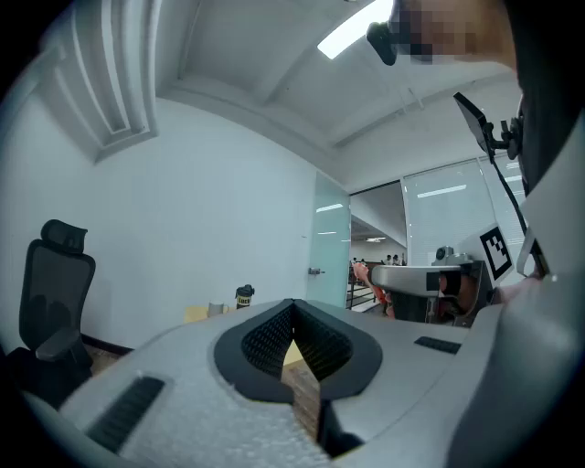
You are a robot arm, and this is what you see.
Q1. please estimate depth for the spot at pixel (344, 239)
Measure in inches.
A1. It's roughly 79.2 inches from the lens.

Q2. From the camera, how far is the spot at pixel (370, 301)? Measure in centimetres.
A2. 308.1 centimetres from the camera.

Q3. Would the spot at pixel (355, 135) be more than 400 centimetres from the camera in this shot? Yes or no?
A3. no

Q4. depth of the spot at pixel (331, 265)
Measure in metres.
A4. The spot at pixel (331, 265) sits about 1.794 metres away.

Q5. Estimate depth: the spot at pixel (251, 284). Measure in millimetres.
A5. 1245 millimetres.

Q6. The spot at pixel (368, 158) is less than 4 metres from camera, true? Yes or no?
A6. yes

